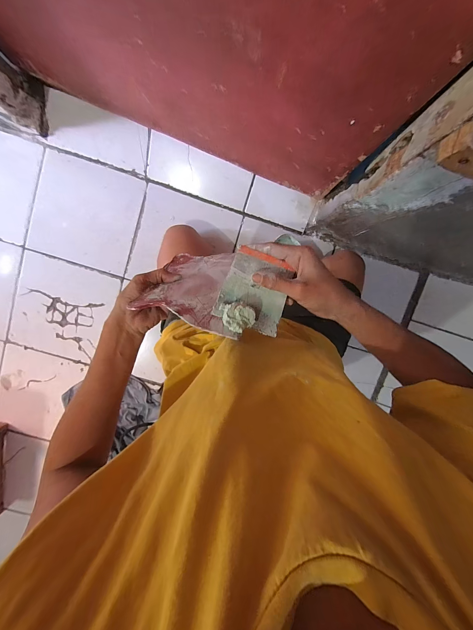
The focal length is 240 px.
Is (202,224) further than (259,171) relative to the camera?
Yes

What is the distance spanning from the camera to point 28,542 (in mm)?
151

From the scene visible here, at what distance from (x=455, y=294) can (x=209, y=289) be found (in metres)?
0.880

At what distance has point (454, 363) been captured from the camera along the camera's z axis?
31.2cm

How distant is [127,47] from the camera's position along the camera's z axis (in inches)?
15.91

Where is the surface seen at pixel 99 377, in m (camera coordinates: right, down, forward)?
(-0.182, 0.083, 0.322)

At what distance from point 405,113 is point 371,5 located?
14.2 cm

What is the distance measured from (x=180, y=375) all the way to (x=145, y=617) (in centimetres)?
28.0

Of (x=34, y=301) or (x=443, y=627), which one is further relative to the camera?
(x=34, y=301)

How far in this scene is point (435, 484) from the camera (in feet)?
0.595

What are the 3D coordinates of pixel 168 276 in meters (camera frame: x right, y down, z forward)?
(-0.097, -0.054, 0.345)

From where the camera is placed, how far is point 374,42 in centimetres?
26.3

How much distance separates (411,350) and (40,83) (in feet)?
3.304

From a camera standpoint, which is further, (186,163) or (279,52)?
(186,163)

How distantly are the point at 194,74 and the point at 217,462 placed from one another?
1.844 ft

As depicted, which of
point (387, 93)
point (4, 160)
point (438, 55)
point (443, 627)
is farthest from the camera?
point (4, 160)

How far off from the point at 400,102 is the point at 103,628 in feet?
1.843

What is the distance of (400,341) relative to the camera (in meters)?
0.308

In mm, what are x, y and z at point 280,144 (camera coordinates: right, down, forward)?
(89, -349, 496)

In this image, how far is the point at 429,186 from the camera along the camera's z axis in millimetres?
363

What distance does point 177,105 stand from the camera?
49.2cm

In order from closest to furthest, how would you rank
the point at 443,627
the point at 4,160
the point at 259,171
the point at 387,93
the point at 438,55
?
the point at 443,627
the point at 438,55
the point at 387,93
the point at 259,171
the point at 4,160

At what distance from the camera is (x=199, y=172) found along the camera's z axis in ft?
2.268
